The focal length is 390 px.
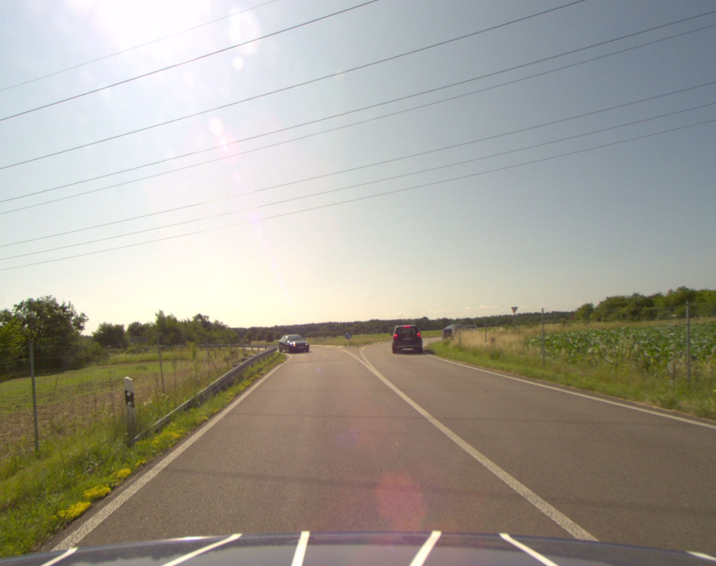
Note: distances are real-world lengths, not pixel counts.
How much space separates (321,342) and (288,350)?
28.9 ft

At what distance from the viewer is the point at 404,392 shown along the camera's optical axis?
1022cm

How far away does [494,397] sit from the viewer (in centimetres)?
934

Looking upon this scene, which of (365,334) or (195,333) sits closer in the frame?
(365,334)

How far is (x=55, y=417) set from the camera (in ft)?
40.8

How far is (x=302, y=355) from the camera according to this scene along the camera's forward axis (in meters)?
26.5

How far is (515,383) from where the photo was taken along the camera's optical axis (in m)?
11.5

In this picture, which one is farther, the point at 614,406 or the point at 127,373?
the point at 127,373

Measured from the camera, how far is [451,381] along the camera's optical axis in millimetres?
12160

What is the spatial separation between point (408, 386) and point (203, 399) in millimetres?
5808

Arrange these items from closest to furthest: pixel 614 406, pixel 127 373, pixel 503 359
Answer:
pixel 614 406, pixel 503 359, pixel 127 373

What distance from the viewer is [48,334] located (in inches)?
1471

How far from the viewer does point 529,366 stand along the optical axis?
45.6 ft

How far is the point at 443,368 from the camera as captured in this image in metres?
15.7

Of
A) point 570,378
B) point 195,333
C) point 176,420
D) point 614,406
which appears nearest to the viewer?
point 176,420

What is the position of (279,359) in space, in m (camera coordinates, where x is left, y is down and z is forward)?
(4.75, 4.55, 22.29)

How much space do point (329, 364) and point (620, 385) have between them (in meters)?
12.5

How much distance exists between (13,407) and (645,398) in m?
22.3

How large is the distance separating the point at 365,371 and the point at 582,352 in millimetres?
9504

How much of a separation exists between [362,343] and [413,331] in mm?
13250

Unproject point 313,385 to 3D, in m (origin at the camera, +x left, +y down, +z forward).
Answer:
(1.44, 3.25, 11.92)

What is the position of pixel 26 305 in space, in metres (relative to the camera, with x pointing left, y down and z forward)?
(32.96, 2.06, 34.44)

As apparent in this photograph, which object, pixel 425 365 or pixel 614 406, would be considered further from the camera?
pixel 425 365
